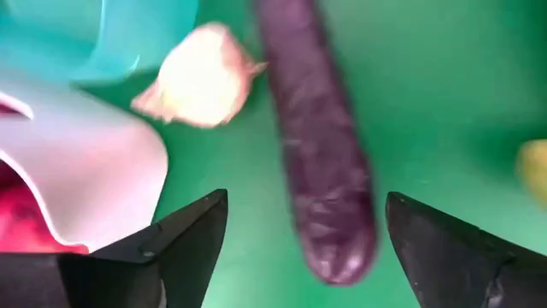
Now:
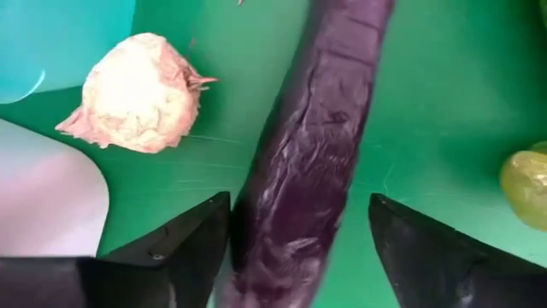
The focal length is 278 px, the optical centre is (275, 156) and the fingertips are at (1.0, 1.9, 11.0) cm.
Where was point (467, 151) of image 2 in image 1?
[487, 139]
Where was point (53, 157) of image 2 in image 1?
[124, 128]
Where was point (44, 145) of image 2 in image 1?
[119, 118]
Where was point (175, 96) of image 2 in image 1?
[233, 77]
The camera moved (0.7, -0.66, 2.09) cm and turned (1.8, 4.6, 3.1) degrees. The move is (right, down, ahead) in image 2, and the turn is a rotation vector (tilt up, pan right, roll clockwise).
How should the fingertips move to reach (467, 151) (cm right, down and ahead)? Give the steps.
Match in image 1: (487, 139)
Lens distortion: small
With the camera's turn undone = (487, 139) rotated by (-1.8, -4.6, -3.1) degrees = (452, 138)
Parallax in x = 452 - 467 = -15 px
Pixels from centre = 452 - 275 = 177 px
Depth = (focal length * move right - pixels from centre * move ahead) / parallax = (278 * 0.7 - 177 * 2.09) / (-15) = (194.6 - 369.93) / (-15) = -175.33 / (-15) = 11.7 cm
Right of the camera = (x - centre x) * depth / focal length = (467 - 275) * 11.7 / 278 = 8.1 cm
Down from the camera = (y - centre y) * depth / focal length = (151 - 156) * 11.7 / 278 = -0.2 cm
Offset = (right, down, depth) - fingertips = (8.1, -0.2, 11.7) - (1.0, 1.9, 11.0) = (7.1, -2.1, 0.7) cm
Between the fingers? no
